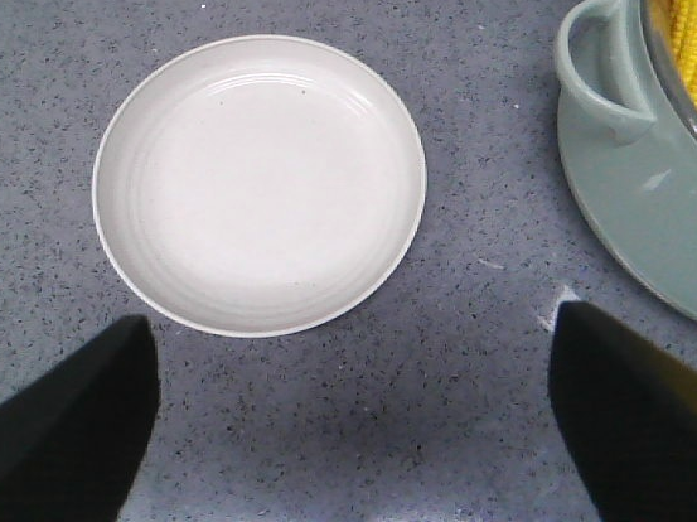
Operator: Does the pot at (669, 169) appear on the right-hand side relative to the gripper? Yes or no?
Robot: yes
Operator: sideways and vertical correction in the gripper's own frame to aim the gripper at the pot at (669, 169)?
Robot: 5.7 inches right, then 0.9 inches down
